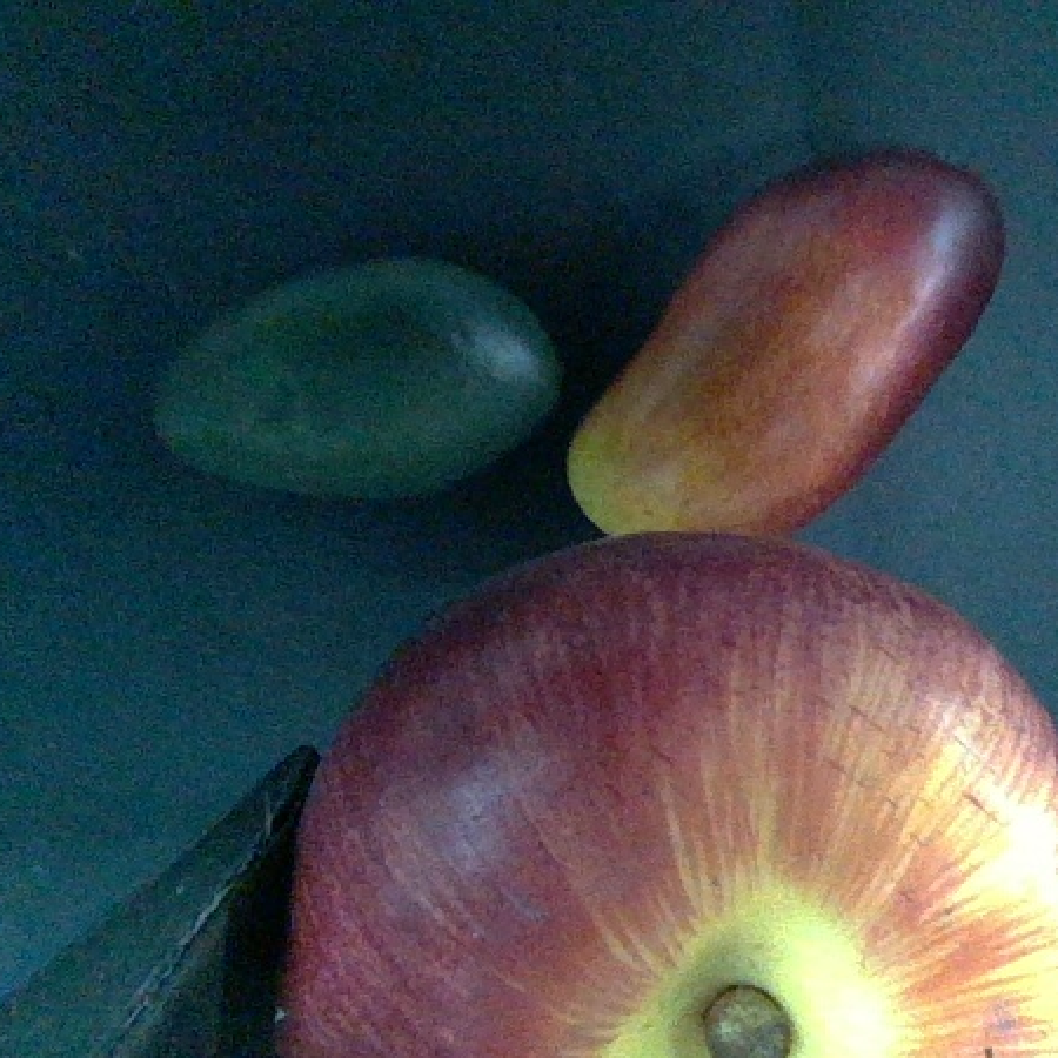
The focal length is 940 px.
Using a depth slice that isolates whichever of the apple and the orange-red fruit @ (793, 353) is nearer, would the slice exclude the orange-red fruit @ (793, 353)? Format: JSON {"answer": "yes"}
Swiping on a touchscreen showing this image from the apple straight over to the green avocado, would the swipe go left or right? Format: JSON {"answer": "left"}
If a crop mistakenly cut the green avocado out of the photo, which half was kept, right or left? Format: JSON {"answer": "right"}
